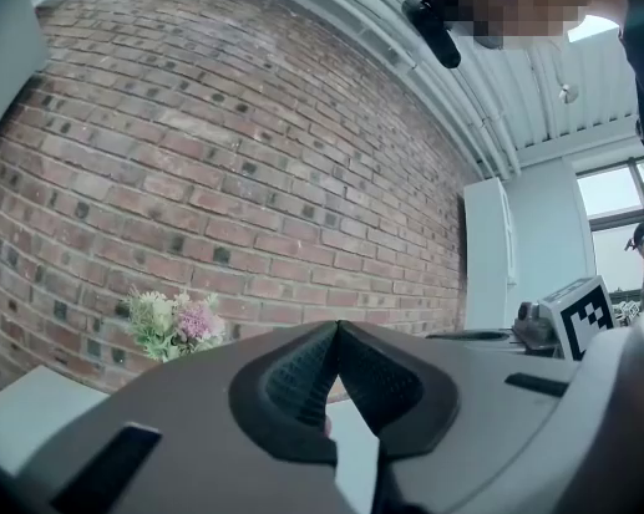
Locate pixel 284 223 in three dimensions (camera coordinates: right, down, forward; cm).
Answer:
(-10.7, -9.4, 52.8)

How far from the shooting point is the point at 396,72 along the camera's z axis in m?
0.94

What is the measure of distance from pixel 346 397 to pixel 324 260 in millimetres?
506

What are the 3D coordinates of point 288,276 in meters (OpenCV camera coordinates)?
(-0.094, 0.057, 0.531)

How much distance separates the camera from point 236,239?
461 mm

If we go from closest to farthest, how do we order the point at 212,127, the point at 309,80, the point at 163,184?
1. the point at 163,184
2. the point at 212,127
3. the point at 309,80

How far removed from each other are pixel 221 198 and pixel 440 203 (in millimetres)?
1199

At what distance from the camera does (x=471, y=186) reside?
3.673ft

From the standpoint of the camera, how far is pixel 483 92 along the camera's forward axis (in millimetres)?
803

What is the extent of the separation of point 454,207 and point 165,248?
1592 millimetres

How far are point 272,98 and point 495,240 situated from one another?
143.9 cm

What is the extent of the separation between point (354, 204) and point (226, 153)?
45.1cm

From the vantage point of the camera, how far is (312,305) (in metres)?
0.57

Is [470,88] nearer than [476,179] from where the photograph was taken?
Yes

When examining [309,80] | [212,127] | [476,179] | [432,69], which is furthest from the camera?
[476,179]

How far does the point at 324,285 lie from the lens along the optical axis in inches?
23.21

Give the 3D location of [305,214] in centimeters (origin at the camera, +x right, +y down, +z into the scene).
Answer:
(-5.0, -12.8, 56.2)

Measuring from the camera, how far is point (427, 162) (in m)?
1.01

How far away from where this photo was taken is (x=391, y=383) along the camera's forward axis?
0.07 metres

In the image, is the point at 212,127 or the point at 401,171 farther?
the point at 401,171

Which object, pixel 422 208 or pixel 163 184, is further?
pixel 422 208

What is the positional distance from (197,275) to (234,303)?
0.11 m

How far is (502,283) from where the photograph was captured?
2.845 feet
